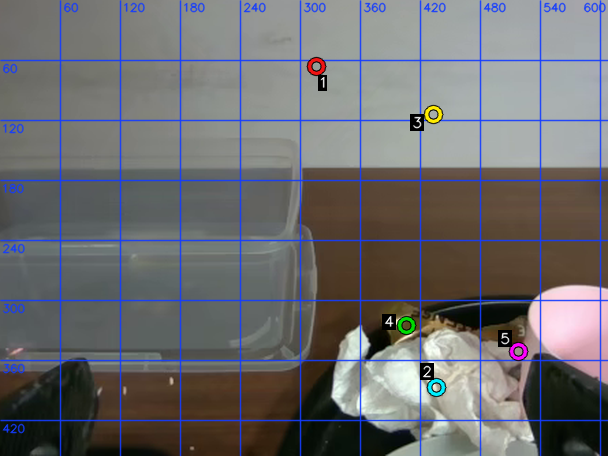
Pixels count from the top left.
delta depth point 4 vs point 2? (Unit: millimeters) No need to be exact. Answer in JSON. {"value_mm": 41}
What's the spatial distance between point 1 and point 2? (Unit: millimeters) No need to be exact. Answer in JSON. {"value_mm": 430}
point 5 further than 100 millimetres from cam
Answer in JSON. {"value": true}
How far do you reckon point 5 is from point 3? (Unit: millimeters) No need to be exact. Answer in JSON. {"value_mm": 394}
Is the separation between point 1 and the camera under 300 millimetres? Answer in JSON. {"value": false}
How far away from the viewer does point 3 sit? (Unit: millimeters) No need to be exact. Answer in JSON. {"value_mm": 589}
